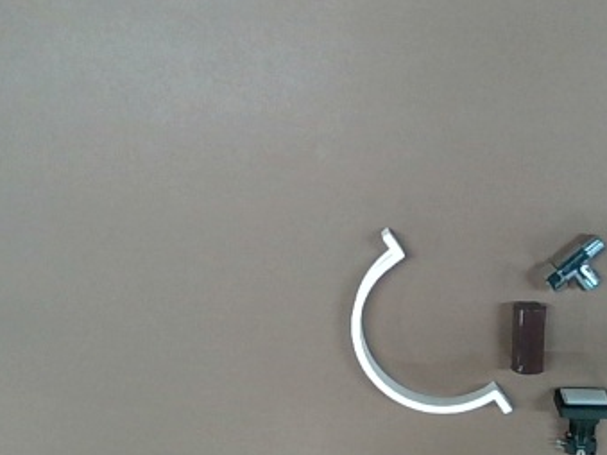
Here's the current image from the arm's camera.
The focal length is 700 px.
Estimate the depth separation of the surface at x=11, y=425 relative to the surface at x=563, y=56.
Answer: 4.9 inches
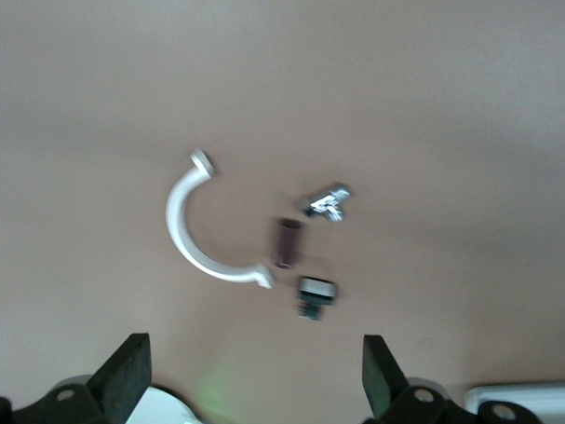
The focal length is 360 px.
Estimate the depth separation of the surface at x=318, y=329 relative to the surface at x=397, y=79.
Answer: 5.6 inches
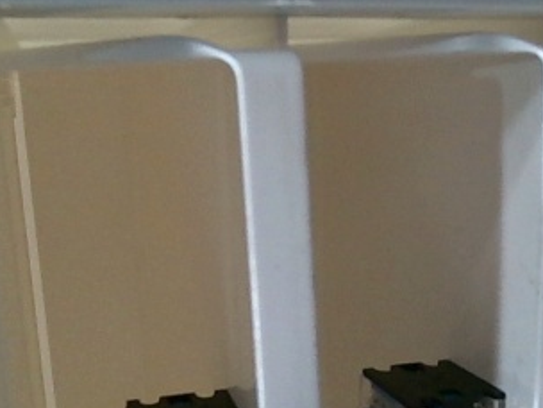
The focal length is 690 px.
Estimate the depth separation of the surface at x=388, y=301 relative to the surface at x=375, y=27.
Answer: 3.0 inches
